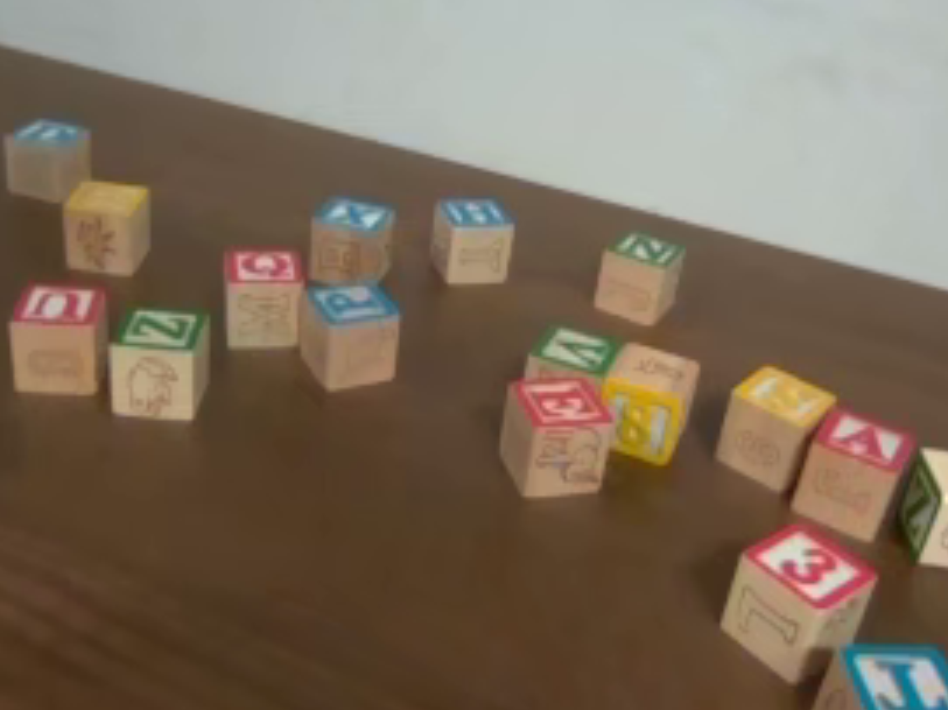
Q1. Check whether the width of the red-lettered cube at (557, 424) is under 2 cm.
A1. no

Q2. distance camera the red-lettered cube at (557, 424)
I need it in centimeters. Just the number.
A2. 39.2

